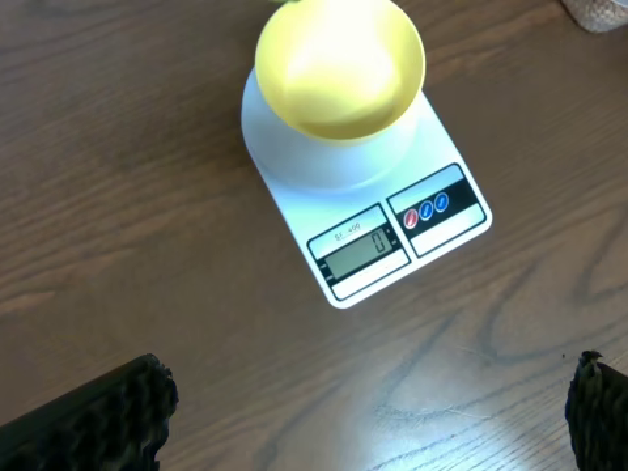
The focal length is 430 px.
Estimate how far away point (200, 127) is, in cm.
37.2
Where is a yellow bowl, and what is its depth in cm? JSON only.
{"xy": [340, 50], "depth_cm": 33.8}
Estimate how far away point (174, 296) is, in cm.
34.9
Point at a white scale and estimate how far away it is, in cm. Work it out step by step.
Pixel: (378, 198)
Opposite edges: (276, 203), (435, 116)
Size in pixels = sqrt((435 - 276)**2 + (203 - 116)**2) = 181 px
Real size ~ 15.0 cm
Depth = focal length * real size / size in pixels = 430 * 15.0 / 181 = 35.6 cm
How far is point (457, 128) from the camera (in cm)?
37.9
